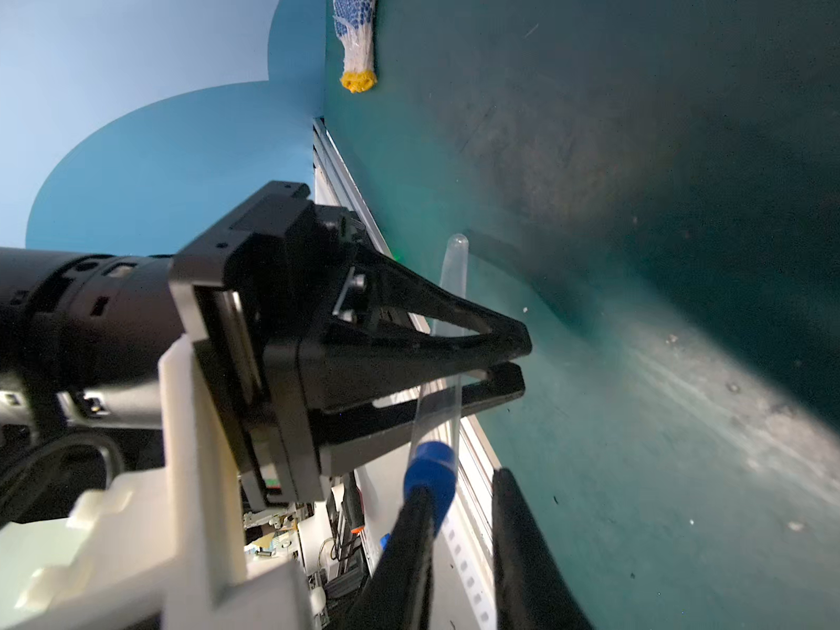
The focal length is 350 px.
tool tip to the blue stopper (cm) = 1.1
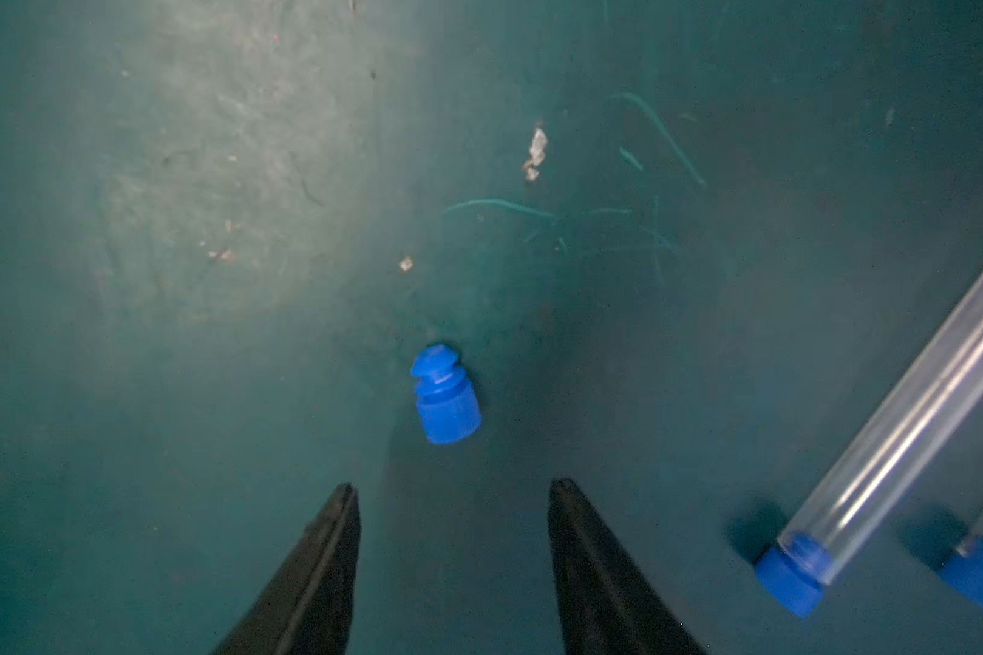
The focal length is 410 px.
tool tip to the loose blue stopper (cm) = 2.5
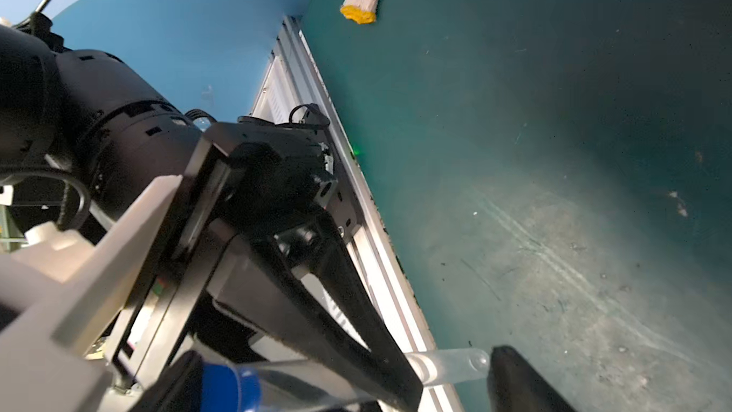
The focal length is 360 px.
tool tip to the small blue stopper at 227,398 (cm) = 3.0
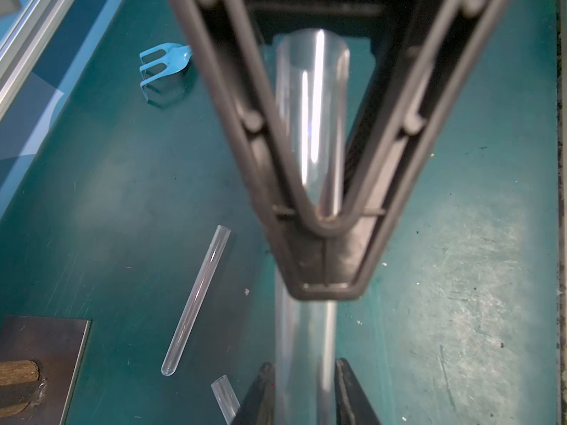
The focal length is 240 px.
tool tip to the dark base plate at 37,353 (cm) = 36.1
